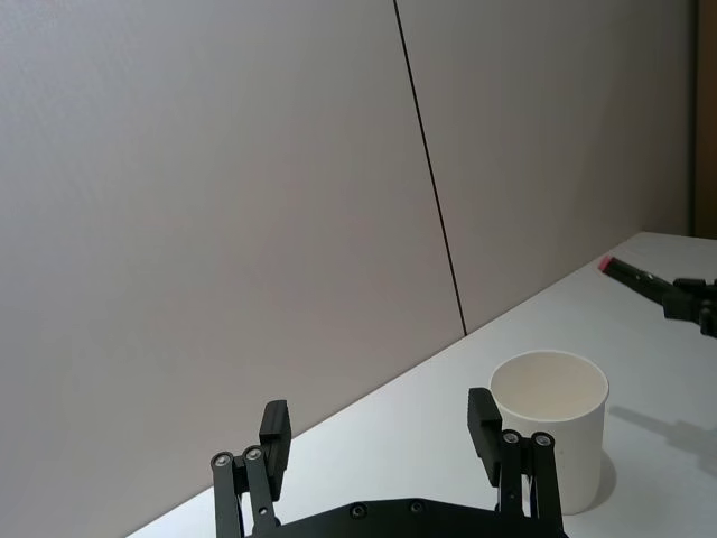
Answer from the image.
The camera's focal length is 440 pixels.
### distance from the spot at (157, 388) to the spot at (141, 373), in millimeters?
23 mm.

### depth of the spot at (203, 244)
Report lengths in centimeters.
44.8 cm.

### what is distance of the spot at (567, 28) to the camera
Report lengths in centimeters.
61.8 cm.

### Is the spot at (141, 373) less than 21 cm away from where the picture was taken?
No.

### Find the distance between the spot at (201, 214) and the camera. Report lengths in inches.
17.4 in.

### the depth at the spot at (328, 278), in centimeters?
52.2 cm.

